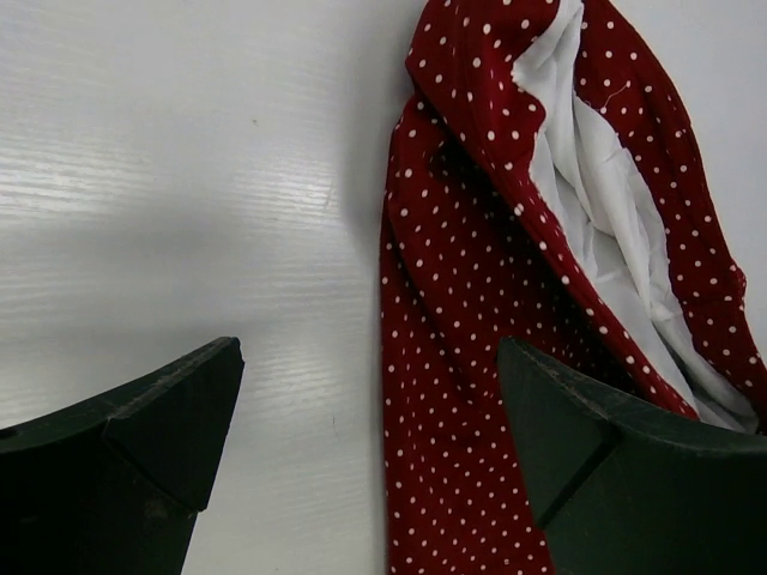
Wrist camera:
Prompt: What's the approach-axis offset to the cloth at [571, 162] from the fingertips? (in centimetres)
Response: 13.7

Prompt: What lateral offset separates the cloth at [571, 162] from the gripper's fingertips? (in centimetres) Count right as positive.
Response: +10.8

